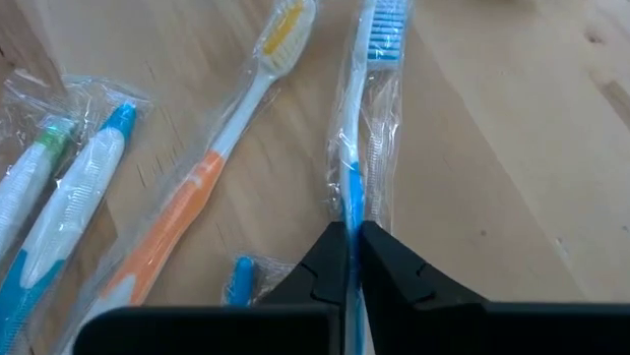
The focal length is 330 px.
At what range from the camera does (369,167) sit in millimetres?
105

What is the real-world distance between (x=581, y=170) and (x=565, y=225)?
0.02 m

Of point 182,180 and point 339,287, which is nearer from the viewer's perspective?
point 339,287

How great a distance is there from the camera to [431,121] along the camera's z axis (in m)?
0.11

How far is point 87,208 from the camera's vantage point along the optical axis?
11.5 centimetres

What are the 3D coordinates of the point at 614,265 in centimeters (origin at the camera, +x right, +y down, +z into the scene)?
(9.0, 2.7, 9.5)

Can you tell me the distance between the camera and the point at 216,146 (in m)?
0.12

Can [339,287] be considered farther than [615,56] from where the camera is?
No

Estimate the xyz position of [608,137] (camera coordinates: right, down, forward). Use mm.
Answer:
(95, -13, 102)

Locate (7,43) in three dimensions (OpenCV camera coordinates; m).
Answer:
(-0.122, -0.053, 0.133)

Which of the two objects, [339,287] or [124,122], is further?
[124,122]

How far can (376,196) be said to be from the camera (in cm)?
10.5

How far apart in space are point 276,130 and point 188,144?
3.2cm

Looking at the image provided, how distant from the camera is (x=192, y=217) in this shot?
0.11 metres

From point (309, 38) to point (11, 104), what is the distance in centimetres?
11.6

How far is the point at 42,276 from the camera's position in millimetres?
111

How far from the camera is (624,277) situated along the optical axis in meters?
0.09

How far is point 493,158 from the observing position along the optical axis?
0.344ft

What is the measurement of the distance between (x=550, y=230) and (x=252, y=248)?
3.69 inches

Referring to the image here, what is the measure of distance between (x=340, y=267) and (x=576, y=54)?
11.0cm
